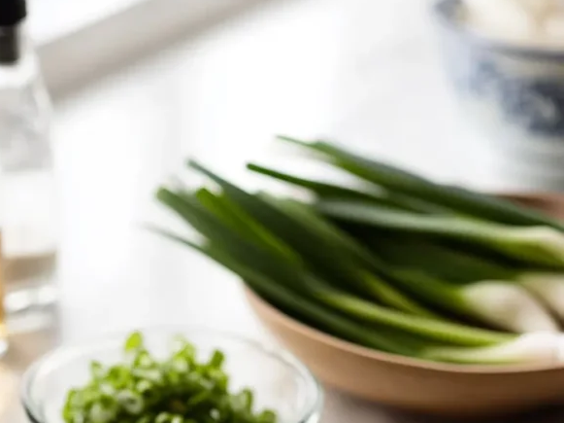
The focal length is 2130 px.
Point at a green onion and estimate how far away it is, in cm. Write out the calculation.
Location: (313, 285)
Endpoints: (157, 195), (497, 341)
Apparent size = √((497 − 157)² + (341 − 195)²) = 370 px
Physical size ≈ 15.4 cm
Depth = focal length × physical size ÷ apparent size = 2130 × 15.4 ÷ 370 = 88.7 cm
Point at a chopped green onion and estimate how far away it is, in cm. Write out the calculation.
Location: (164, 403)
Endpoints: (65, 401), (274, 414)
Apparent size = √((274 − 65)² + (414 − 401)²) = 209 px
Physical size ≈ 7.8 cm
Depth = focal length × physical size ÷ apparent size = 2130 × 7.8 ÷ 209 = 79.5 cm
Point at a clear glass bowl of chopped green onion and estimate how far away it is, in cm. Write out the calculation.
Location: (174, 404)
Endpoints: (21, 394), (319, 412)
Apparent size = √((319 − 21)² + (412 − 394)²) = 299 px
Physical size ≈ 11.3 cm
Depth = focal length × physical size ÷ apparent size = 2130 × 11.3 ÷ 299 = 80.5 cm
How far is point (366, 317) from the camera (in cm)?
87.3
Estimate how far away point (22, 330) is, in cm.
93.7
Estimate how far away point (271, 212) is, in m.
0.901
